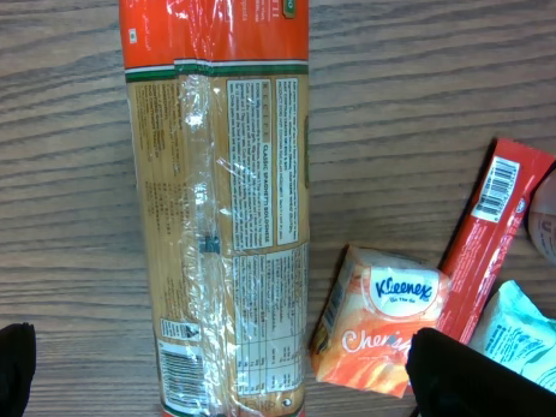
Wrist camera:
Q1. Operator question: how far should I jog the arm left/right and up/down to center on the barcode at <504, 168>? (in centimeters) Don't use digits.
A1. fourteen centimetres to the right / one centimetre up

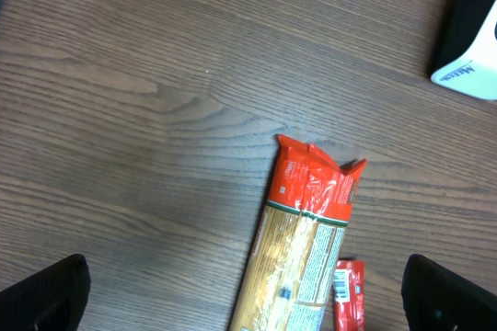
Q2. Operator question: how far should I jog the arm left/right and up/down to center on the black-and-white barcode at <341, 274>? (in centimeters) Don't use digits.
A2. eleven centimetres to the right / seventeen centimetres down

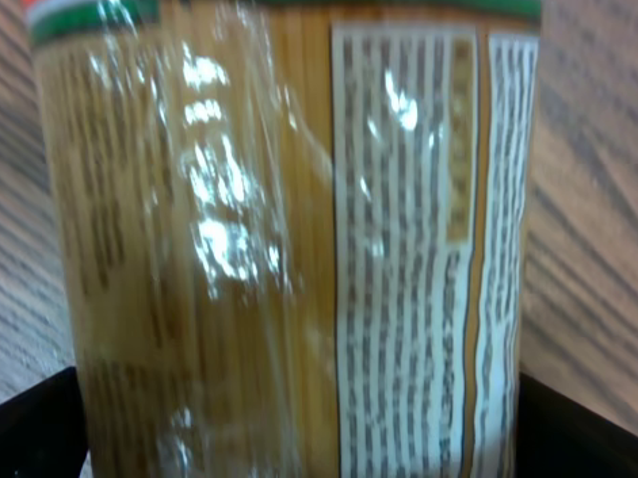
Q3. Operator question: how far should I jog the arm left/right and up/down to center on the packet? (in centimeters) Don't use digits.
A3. zero centimetres to the left / six centimetres up

